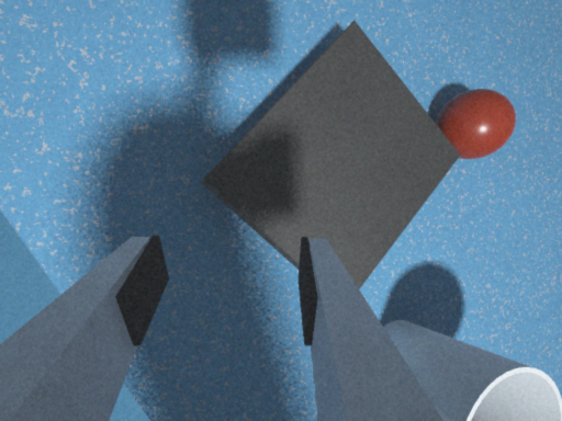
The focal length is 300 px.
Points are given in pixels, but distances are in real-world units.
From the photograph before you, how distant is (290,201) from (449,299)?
0.695 ft

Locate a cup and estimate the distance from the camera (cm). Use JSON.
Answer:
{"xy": [471, 378], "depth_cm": 17.7}

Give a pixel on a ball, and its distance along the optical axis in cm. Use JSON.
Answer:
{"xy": [478, 122], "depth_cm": 23.0}

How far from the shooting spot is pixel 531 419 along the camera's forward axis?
20.1 centimetres

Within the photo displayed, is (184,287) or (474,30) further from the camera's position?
(474,30)

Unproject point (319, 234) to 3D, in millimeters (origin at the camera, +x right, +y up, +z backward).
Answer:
(26, -16, -200)

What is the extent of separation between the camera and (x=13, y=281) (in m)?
0.81

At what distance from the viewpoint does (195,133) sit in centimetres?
21.6

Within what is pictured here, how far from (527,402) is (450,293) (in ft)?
0.34

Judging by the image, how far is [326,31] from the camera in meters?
0.24

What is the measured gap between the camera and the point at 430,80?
0.28 m

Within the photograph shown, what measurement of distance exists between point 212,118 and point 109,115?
0.07m

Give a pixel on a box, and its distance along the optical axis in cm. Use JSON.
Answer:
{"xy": [337, 159], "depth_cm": 20.2}

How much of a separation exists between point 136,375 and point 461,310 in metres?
0.30

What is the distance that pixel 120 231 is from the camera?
0.668 feet

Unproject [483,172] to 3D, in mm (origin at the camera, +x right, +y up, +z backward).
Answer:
(206, 39, -300)

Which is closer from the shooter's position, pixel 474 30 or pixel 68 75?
pixel 68 75

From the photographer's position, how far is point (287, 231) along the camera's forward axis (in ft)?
0.63

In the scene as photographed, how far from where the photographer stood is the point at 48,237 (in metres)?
0.19

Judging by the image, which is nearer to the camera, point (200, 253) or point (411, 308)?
point (200, 253)
